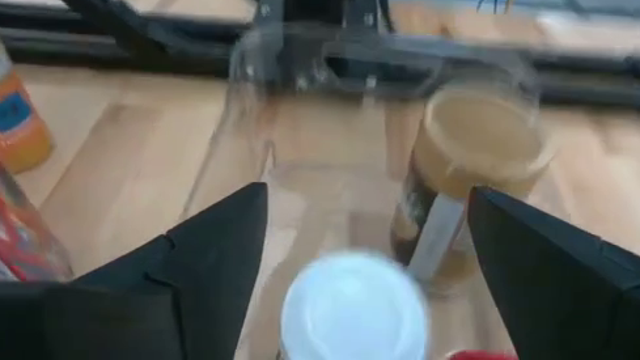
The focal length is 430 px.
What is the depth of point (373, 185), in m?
0.311
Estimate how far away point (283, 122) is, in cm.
35.2
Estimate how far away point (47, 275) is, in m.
0.189
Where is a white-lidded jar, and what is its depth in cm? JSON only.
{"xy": [354, 306], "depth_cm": 13.0}
